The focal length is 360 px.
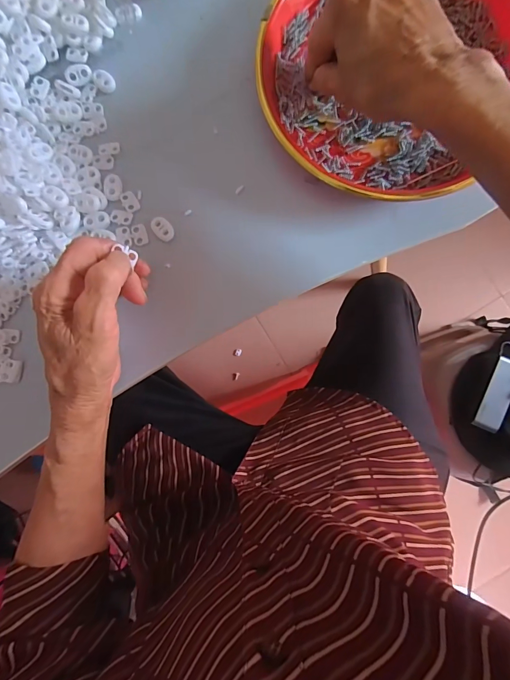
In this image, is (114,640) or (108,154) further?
(108,154)

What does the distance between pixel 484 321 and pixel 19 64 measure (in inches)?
42.05

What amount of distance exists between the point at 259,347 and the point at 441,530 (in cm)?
65.6

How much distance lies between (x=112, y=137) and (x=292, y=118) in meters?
0.16

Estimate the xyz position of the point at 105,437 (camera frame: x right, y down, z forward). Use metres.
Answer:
(-0.119, 0.077, 0.285)

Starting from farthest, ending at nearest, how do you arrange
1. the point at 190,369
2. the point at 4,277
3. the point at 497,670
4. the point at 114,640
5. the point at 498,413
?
the point at 190,369, the point at 498,413, the point at 4,277, the point at 114,640, the point at 497,670

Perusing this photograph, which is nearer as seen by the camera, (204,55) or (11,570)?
(11,570)

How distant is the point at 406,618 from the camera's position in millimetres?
198

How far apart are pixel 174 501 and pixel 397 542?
0.24 m

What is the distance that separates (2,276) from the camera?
0.30 meters

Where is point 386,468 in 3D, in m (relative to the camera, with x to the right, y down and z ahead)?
(0.152, 0.149, 0.415)

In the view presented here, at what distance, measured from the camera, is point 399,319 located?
20.52 inches

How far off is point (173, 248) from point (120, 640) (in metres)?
0.30

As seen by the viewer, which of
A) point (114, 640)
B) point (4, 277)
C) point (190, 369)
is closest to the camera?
point (114, 640)

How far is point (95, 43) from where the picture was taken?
0.30 meters

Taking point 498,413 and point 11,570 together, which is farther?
point 498,413

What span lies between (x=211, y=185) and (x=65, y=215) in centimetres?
12.4

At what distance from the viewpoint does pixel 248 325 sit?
1005 mm

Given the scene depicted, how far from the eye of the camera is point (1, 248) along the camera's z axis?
0.30 meters

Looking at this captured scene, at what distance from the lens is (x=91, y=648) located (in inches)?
10.19

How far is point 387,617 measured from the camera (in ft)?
0.67

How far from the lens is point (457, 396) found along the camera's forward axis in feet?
2.22

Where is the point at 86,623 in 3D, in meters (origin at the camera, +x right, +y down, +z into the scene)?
(-0.132, 0.222, 0.283)
